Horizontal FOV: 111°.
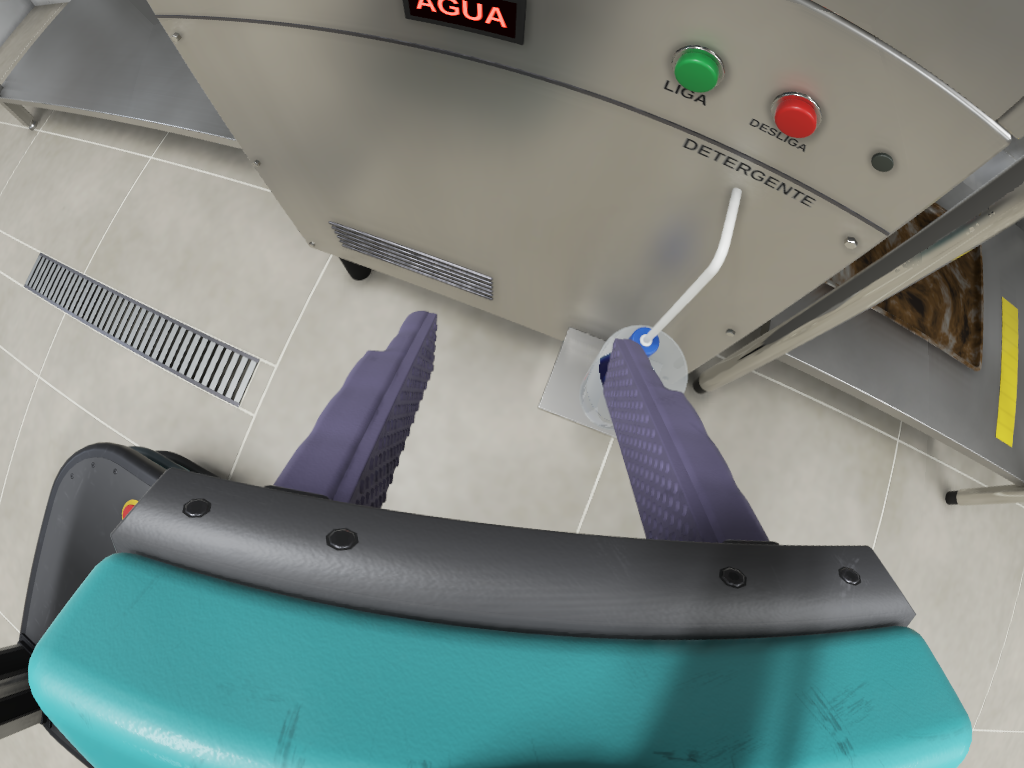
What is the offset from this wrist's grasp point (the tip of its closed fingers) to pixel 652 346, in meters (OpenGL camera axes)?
(0.128, 0.023, -0.280)

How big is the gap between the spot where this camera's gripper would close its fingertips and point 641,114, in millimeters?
193

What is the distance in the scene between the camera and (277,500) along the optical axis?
7.5 cm

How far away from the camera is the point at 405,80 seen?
341 mm

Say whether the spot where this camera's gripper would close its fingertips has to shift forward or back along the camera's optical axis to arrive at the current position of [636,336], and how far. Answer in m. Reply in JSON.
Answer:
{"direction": "forward", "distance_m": 0.282}

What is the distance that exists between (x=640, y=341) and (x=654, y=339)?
0.048 ft

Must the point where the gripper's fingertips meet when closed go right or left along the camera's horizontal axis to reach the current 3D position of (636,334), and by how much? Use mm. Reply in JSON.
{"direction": "right", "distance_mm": 113}

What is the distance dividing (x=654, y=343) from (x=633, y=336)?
0.070ft

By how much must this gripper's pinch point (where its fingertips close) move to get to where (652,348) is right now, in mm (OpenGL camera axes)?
(128, 21, -280)

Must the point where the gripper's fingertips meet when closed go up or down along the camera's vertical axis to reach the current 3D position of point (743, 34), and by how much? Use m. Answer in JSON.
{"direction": "up", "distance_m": 0.162}

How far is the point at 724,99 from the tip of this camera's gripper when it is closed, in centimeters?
19.5

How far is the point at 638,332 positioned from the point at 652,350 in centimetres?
2.2

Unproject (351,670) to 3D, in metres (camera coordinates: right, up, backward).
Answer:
(-0.018, -0.031, -0.051)

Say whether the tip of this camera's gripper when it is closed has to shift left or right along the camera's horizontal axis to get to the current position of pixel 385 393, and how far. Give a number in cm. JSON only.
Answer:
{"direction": "left", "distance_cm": 3.7}

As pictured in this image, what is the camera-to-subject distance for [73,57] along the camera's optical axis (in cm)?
86.4

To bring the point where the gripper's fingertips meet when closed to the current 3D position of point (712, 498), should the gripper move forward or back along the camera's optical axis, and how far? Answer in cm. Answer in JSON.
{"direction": "back", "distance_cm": 9.8}

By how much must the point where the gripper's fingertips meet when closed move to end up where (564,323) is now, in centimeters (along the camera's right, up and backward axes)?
(6.7, 6.9, -50.1)

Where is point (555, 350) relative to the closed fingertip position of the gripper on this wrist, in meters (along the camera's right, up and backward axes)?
(0.073, 0.048, -0.733)

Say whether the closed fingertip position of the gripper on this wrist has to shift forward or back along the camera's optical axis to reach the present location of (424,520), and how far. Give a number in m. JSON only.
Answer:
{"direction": "back", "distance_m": 0.131}

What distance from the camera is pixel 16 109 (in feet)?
3.081
